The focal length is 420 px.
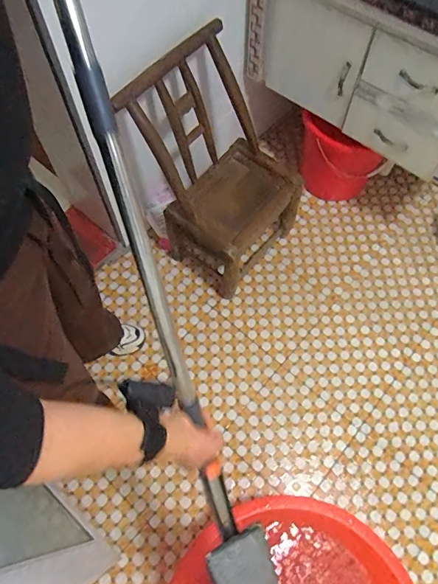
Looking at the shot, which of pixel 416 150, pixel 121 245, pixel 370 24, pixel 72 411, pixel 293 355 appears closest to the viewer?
pixel 72 411

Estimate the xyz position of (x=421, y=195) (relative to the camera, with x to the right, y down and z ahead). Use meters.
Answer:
(0.824, -0.395, 1.712)

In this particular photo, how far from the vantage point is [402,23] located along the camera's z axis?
38.08 inches

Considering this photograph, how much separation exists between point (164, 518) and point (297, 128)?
1475 mm

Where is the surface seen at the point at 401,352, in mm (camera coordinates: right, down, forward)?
(624, 205, 1436)

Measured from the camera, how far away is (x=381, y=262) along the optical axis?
160.5cm

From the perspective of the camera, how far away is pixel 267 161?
1.370 meters

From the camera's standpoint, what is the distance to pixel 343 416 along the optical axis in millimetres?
1334

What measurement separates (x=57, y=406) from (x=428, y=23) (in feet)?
3.512

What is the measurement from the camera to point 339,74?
1189 mm

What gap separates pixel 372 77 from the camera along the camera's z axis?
1128 mm

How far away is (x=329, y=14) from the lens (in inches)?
43.07

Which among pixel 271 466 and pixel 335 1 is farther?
pixel 271 466

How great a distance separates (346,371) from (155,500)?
28.18 inches

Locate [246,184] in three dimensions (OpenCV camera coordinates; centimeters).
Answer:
(9.1, -35.3, 138.3)

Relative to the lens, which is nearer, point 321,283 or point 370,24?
point 370,24

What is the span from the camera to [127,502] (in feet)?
3.990

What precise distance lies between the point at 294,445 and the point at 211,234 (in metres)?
0.697

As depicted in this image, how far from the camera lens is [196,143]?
1308 millimetres

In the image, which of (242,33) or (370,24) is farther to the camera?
(242,33)

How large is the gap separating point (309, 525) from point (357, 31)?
4.275 ft

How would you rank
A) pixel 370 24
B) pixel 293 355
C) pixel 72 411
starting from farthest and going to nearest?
pixel 293 355, pixel 370 24, pixel 72 411

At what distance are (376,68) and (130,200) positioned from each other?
933 mm
